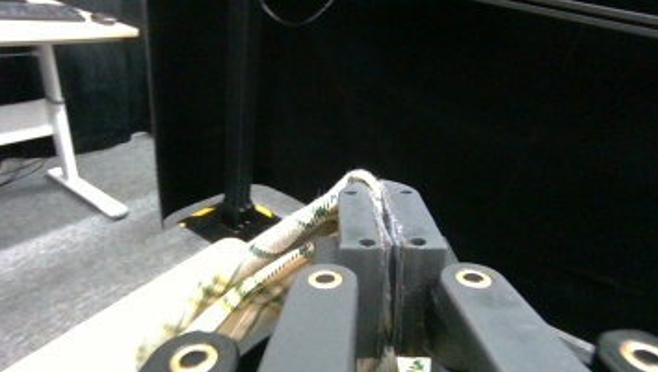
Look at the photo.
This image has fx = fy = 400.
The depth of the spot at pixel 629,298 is 1.12 m.
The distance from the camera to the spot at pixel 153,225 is 1.63 m.
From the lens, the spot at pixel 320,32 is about 1.33 m away.
